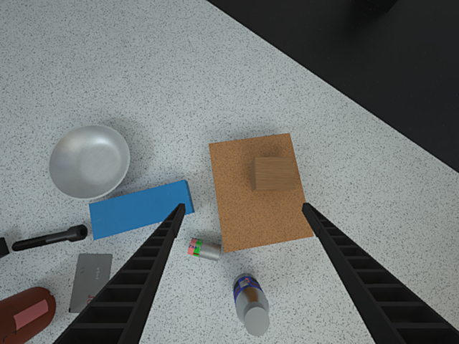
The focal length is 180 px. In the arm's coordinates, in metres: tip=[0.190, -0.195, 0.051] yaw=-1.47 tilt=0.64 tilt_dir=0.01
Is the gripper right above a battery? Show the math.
Battery: at (204, 249)
Spot straight below the gripper: (231, 207)
Offset right in the image ≈ -0.042 m
Offset up in the image ≈ -0.066 m
Image right, in the arm's axes = (cos(yaw), sin(yaw)) = (cos(-1.47), sin(-1.47)) = (0.101, -0.995)
Image up, in the arm's axes = (-sin(yaw), cos(yaw)) = (0.995, 0.101)
Move = offset right × image right + offset up × image up = -0.042 × (0.101, -0.995) + (-0.066) × (0.995, 0.101) = (-0.070, 0.035) m
Goal = tip + move = (0.190, -0.195) + (-0.070, 0.035) = (0.120, -0.160) m
Length of the move = √((-0.070)² + 0.035²) = 0.078 m
Lined up (within 0.02 m)? 0.078 ≥ 0.02, so no
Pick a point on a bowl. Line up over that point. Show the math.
Bowl: at (88, 162)
Spot straight below the gripper: (231, 207)
Offset right in the image ≈ -0.251 m
Offset up in the image ≈ 0.079 m
Image right, in the arm's axes = (cos(yaw), sin(yaw)) = (cos(-1.47), sin(-1.47)) = (0.101, -0.995)
Image up, in the arm's axes = (-sin(yaw), cos(yaw)) = (0.995, 0.101)
Move = offset right × image right + offset up × image up = -0.251 × (0.101, -0.995) + 0.079 × (0.995, 0.101) = (0.053, 0.258) m
Goal = tip + move = (0.190, -0.195) + (0.053, 0.258) = (0.243, 0.063) m
Length of the move = √(0.053² + 0.258²) = 0.263 m
Already lined up (within 0.02 m)? 0.263 ≥ 0.02, so no
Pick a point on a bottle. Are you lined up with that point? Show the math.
Bottle: at (251, 304)
Spot straight below the gripper: (231, 207)
Offset right in the image ≈ 0.020 m
Offset up in the image ≈ -0.118 m
Image right, in the arm's axes = (cos(yaw), sin(yaw)) = (cos(-1.47), sin(-1.47)) = (0.101, -0.995)
Image up, in the arm's axes = (-sin(yaw), cos(yaw)) = (0.995, 0.101)
Move = offset right × image right + offset up × image up = 0.020 × (0.101, -0.995) + (-0.118) × (0.995, 0.101) = (-0.115, -0.032) m
Goal = tip + move = (0.190, -0.195) + (-0.115, -0.032) = (0.075, -0.227) m
Length of the move = √((-0.115)² + (-0.032)²) = 0.119 m
Lined up (within 0.02 m)? 0.119 ≥ 0.02, so no
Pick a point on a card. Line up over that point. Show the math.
Card: at (89, 279)
Spot straight below the gripper: (231, 207)
Offset right in the image ≈ -0.226 m
Offset up in the image ≈ -0.112 m
Image right, in the arm's axes = (cos(yaw), sin(yaw)) = (cos(-1.47), sin(-1.47)) = (0.101, -0.995)
Image up, in the arm's axes = (-sin(yaw), cos(yaw)) = (0.995, 0.101)
Move = offset right × image right + offset up × image up = -0.226 × (0.101, -0.995) + (-0.112) × (0.995, 0.101) = (-0.134, 0.214) m
Goal = tip + move = (0.190, -0.195) + (-0.134, 0.214) = (0.056, 0.019) m
Length of the move = √((-0.134)² + 0.214²) = 0.252 m
Already lined up (within 0.02 m)? 0.252 ≥ 0.02, so no
